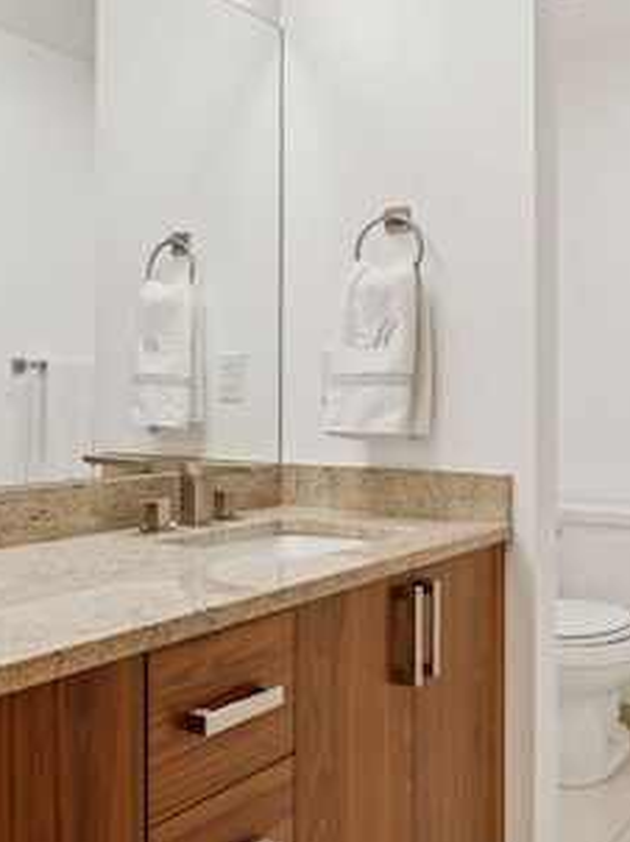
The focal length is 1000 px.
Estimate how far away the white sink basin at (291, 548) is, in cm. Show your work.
Edges: (219, 547), (363, 547)
True span: about 29.5 cm
Span in pixels = 363 - 219 = 144 px
Depth = focal length * true span / span in pixels = 1000 * 29.5 / 144 = 204.9 cm
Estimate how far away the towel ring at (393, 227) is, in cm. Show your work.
Edges: (354, 242), (425, 242)
True span: about 14.9 cm
Span in pixels = 425 - 354 = 71 px
Depth = focal length * true span / span in pixels = 1000 * 14.9 / 71 = 209.9 cm
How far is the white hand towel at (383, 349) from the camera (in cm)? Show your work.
Edges: (374, 262), (374, 436)
True span: about 35.3 cm
Span in pixels = 436 - 262 = 174 px
Depth = focal length * true span / span in pixels = 1000 * 35.3 / 174 = 202.9 cm
